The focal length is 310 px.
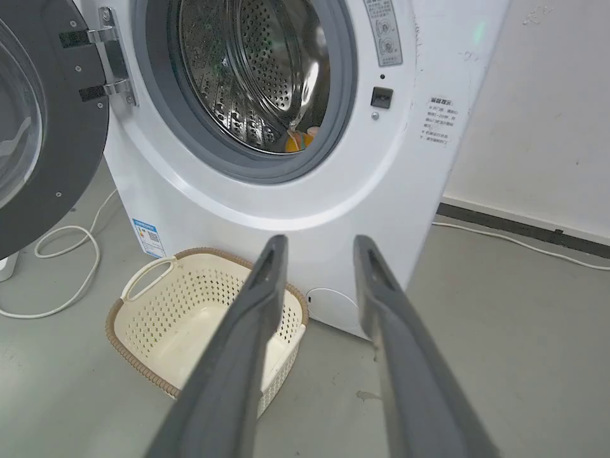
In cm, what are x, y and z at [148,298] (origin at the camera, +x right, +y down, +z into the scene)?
(-28.8, 12.7, 57.3)

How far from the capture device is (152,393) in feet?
1.827

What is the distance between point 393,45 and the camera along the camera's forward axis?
12.60 inches

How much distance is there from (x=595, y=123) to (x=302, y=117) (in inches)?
27.68

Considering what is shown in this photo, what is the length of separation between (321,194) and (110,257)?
0.642m

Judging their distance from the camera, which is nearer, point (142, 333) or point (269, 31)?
point (142, 333)

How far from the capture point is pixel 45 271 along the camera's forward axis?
30.38 inches

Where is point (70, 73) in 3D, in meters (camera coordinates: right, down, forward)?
(-0.330, -0.219, 0.428)

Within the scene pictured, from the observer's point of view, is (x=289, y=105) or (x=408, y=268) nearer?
(x=408, y=268)

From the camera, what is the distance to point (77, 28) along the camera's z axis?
1.358ft

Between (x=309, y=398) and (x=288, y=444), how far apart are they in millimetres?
81

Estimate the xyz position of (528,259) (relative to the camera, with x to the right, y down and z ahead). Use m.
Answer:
(0.627, 0.085, 0.844)

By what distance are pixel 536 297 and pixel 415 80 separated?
2.311ft

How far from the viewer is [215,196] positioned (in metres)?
0.572

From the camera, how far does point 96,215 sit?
3.091ft

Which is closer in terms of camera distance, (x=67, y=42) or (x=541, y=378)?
(x=67, y=42)

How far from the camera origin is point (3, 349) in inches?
24.03

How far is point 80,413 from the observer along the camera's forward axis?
0.526 meters

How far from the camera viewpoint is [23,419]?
0.515 meters

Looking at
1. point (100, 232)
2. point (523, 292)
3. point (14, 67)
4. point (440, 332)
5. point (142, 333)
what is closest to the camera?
point (14, 67)

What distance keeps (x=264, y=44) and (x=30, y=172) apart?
1.917ft

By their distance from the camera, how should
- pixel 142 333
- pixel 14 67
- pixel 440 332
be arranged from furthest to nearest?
pixel 440 332 > pixel 142 333 > pixel 14 67

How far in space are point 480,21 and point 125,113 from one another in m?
0.539
